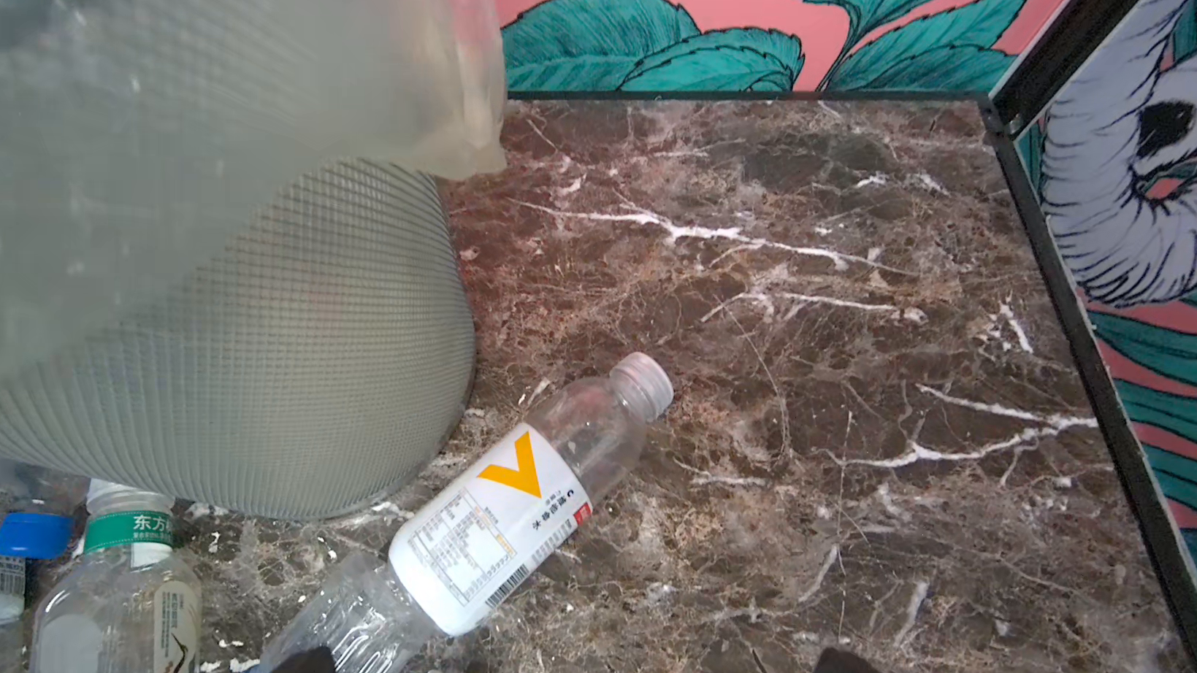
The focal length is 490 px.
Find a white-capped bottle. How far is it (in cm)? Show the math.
Pixel: (519, 501)
Edge pixels: (410, 519), (494, 606)
Size in pixels = sqrt((494 - 410)**2 + (606 - 519)**2) = 121 px
True size ~ 6.2 cm
Distance = focal length * true size / size in pixels = 490 * 6.2 / 121 = 25.1 cm
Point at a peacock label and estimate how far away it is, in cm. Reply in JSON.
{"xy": [174, 601], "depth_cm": 28.0}
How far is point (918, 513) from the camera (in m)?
0.317
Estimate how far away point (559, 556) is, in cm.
31.4
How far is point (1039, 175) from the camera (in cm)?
47.3
